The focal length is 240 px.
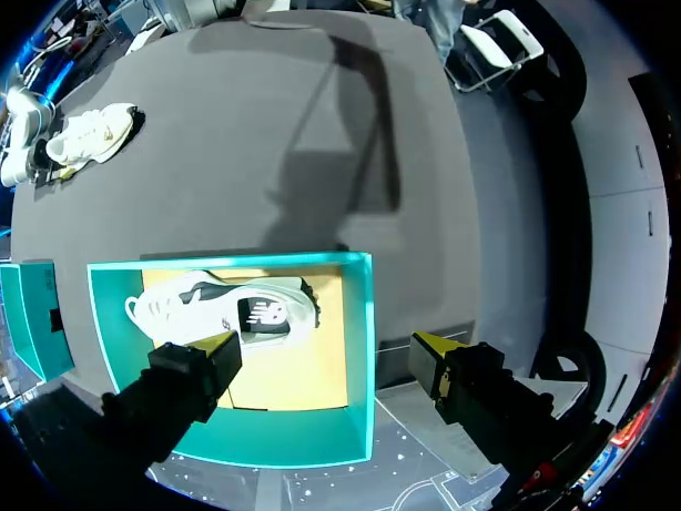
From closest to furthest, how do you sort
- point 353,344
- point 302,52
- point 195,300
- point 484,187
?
point 195,300 < point 353,344 < point 302,52 < point 484,187

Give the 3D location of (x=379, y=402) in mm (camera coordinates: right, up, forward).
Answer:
(66, -246, 332)

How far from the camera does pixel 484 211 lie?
4.175 ft

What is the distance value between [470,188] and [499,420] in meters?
0.469

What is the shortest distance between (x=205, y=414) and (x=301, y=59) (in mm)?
536

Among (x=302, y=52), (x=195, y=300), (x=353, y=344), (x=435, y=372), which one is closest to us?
(x=435, y=372)

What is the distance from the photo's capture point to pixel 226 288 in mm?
264

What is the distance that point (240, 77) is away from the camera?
328 millimetres

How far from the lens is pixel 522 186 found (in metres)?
1.345

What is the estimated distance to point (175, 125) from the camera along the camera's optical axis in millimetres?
312

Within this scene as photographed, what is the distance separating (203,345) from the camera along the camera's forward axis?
80 mm

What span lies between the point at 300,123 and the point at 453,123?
1.051 feet

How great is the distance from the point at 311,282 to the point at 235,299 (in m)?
0.133

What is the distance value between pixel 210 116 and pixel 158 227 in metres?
0.220

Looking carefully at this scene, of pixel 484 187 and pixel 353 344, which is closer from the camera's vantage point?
pixel 353 344

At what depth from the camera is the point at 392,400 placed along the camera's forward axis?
33.1 cm

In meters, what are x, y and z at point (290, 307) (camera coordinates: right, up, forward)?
(-0.058, -0.060, 0.261)

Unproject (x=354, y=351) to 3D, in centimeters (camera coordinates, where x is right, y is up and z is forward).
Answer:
(1.9, -13.2, 30.2)

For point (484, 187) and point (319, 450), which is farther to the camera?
point (484, 187)

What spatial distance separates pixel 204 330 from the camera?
0.243 meters

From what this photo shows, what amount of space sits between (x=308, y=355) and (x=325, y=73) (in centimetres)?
51.6

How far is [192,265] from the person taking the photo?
202 mm
